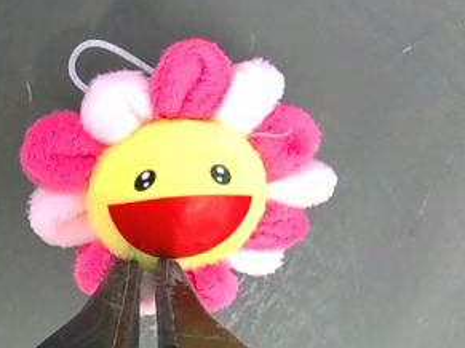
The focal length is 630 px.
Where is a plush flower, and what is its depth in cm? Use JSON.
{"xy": [186, 165], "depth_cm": 12.7}
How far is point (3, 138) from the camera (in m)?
0.144
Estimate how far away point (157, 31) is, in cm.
14.4
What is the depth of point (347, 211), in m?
0.164
